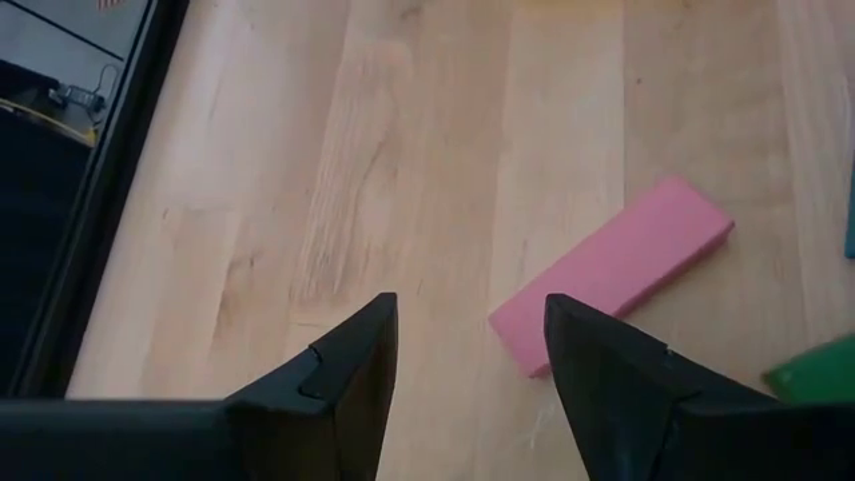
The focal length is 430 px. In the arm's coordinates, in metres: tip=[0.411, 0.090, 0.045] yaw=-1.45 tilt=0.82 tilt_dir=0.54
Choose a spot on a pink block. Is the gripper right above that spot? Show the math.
Pink block: at (669, 229)
Spot straight below the gripper: (506, 341)
Offset right in the image ≈ 0.053 m
Offset up in the image ≈ 0.030 m
Image right, in the arm's axes = (cos(yaw), sin(yaw)) = (cos(-1.45), sin(-1.45)) = (0.121, -0.993)
Image up, in the arm's axes = (-sin(yaw), cos(yaw)) = (0.993, 0.121)
Move = offset right × image right + offset up × image up = 0.053 × (0.121, -0.993) + 0.030 × (0.993, 0.121) = (0.036, -0.049) m
Target = tip + move = (0.411, 0.090) + (0.036, -0.049) = (0.447, 0.041) m
Length of the move = √(0.036² + (-0.049)²) = 0.061 m
Lined up (within 0.02 m)? 0.061 ≥ 0.02, so no
